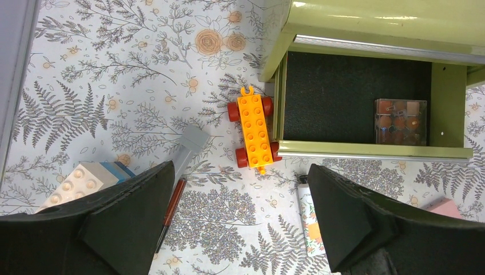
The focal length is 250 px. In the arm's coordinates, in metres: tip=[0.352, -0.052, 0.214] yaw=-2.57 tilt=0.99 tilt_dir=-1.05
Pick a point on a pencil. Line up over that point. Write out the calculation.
Pencil: at (181, 184)
Spot straight below the gripper: (230, 169)
Error right in the picture ≈ -0.068 m
Error up in the picture ≈ -0.022 m
Picture right, in the arm's axes = (cos(yaw), sin(yaw)) = (cos(-2.57), sin(-2.57)) = (-0.841, -0.541)
Picture up, in the arm's axes = (-sin(yaw), cos(yaw)) = (0.541, -0.841)
Move = error right · picture right + error up · picture up = -0.068 · (-0.841, -0.541) + (-0.022) · (0.541, -0.841) = (0.045, 0.055) m
New position = tip + move = (0.352, -0.052) + (0.045, 0.055) = (0.397, 0.003) m
Length of the move = √(0.045² + 0.055²) = 0.071 m
Already lined up (within 0.02 m)? 0.071 ≥ 0.02, so no
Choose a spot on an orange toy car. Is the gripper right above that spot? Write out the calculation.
Orange toy car: at (248, 111)
Spot straight below the gripper: (230, 169)
Error right in the picture ≈ 0.021 m
Error up in the picture ≈ 0.076 m
Picture right, in the arm's axes = (cos(yaw), sin(yaw)) = (cos(-2.57), sin(-2.57)) = (-0.841, -0.541)
Picture up, in the arm's axes = (-sin(yaw), cos(yaw)) = (0.541, -0.841)
Move = error right · picture right + error up · picture up = 0.021 · (-0.841, -0.541) + 0.076 · (0.541, -0.841) = (0.023, -0.075) m
New position = tip + move = (0.352, -0.052) + (0.023, -0.075) = (0.375, -0.127) m
Length of the move = √(0.023² + (-0.075)²) = 0.078 m
Lined up (within 0.02 m)? 0.078 ≥ 0.02, so no
